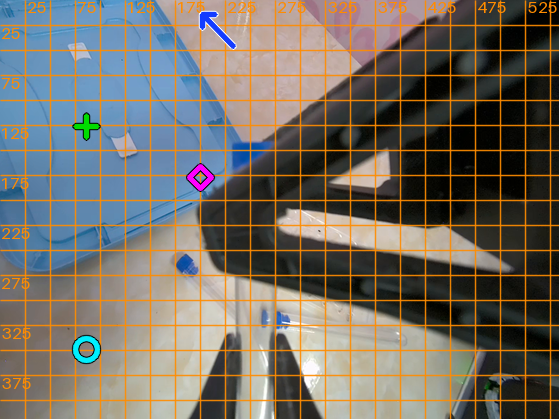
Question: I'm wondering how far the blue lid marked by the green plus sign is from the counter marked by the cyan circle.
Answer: The distance is about 0.211 metres.

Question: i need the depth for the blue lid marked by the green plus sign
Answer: Approximately 0.244 metres.

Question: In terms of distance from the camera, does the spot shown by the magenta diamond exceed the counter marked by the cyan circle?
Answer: Yes

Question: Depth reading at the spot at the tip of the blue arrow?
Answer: It's 0.377 metres away.

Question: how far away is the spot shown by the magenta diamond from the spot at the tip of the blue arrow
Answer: About 0.283 metres apart.

